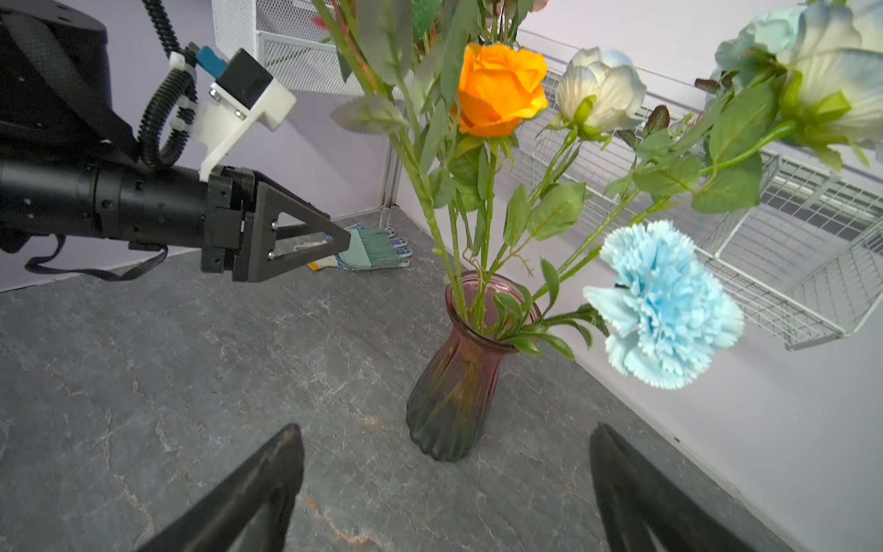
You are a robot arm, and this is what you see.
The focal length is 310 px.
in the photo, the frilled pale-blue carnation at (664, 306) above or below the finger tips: above
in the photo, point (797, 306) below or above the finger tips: above
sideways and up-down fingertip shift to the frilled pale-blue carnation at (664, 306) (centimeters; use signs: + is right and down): [10.0, -1.2]
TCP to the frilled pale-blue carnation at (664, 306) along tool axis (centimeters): 5.7
